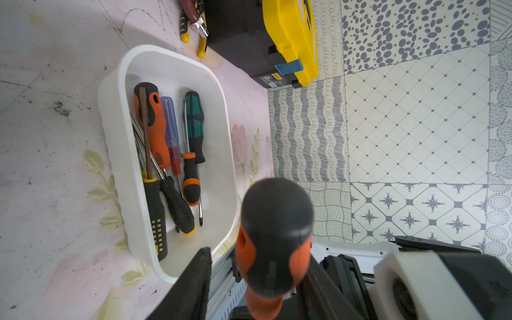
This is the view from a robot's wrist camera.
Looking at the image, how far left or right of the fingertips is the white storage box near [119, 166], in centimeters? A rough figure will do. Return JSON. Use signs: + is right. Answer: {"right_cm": -13}
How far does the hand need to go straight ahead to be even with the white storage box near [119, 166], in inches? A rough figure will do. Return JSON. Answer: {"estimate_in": 4}
